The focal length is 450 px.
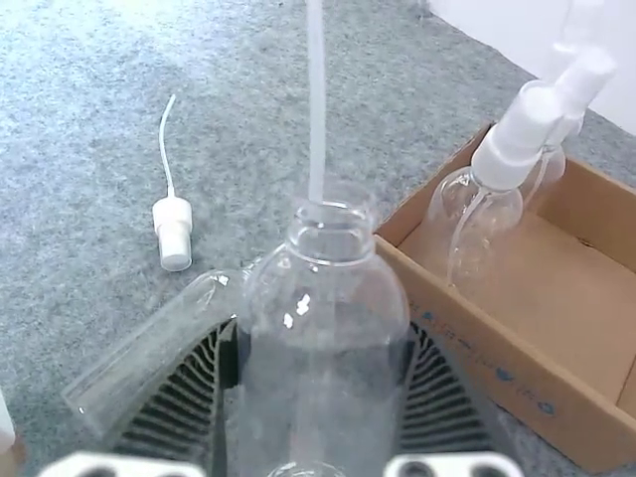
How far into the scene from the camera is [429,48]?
0.46 metres

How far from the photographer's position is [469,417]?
0.286 feet

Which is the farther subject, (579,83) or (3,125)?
(3,125)

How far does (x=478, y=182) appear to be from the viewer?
7.47 inches

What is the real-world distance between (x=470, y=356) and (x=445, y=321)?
0.02m

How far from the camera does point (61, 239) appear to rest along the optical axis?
270mm

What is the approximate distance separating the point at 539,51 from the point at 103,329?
45.3 cm

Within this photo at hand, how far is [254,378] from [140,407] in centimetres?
3.8

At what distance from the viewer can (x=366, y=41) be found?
0.46m

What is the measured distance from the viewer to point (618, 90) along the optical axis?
407 mm

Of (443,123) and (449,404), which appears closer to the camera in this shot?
(449,404)

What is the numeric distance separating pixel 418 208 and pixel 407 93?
16.8cm

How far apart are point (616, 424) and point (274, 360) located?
0.519 feet

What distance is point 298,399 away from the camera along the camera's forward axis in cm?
12.1

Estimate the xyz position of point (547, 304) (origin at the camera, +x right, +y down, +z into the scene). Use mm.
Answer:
(138, 41, 282)

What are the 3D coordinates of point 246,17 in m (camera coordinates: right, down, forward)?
(-0.082, -0.225, 0.457)

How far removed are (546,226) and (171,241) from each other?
0.26 meters

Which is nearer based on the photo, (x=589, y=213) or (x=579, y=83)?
(x=579, y=83)

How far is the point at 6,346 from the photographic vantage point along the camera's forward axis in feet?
0.75

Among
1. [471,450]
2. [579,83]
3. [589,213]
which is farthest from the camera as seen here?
[589,213]

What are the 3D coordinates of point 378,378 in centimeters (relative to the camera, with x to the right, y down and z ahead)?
(1.3, 3.7, 11.9)

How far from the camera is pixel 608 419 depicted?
188 millimetres

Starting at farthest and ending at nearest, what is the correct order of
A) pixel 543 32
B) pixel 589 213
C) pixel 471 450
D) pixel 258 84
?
pixel 543 32 → pixel 258 84 → pixel 589 213 → pixel 471 450
